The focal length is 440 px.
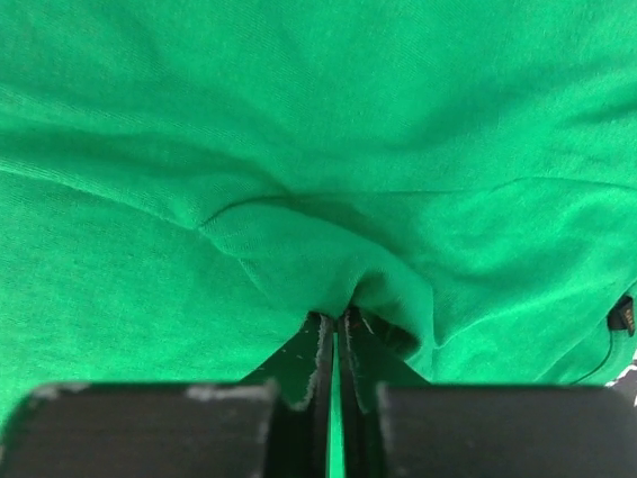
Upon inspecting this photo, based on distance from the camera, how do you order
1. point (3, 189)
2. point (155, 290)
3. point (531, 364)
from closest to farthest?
point (3, 189), point (155, 290), point (531, 364)

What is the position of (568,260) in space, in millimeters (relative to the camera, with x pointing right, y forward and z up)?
(95, 162, -8)

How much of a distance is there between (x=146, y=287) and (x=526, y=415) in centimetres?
12.5

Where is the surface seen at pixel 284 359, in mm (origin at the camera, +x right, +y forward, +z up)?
(-7, 92, -25)

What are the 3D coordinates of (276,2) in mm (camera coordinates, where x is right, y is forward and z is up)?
(-10, 111, 59)

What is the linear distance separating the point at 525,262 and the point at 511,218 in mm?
20

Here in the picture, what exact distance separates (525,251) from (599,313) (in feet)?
0.193

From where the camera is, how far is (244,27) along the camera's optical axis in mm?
111

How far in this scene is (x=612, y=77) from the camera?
13.4 cm

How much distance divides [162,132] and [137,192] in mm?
17

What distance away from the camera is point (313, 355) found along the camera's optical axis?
94 millimetres

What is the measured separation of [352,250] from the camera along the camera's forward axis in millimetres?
132

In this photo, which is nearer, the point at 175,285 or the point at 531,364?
the point at 175,285

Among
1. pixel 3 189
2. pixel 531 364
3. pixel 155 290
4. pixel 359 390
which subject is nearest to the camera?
pixel 359 390

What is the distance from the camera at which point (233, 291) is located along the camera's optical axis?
14.5 cm

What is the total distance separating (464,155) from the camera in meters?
0.134

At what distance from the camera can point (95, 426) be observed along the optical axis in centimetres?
3.3

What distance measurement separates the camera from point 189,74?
113mm

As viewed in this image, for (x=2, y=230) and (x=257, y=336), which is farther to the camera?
(x=257, y=336)

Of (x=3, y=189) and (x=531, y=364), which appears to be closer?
(x=3, y=189)

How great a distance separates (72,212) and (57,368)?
2.07 inches

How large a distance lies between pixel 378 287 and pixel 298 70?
0.067m

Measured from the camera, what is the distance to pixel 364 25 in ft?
0.385
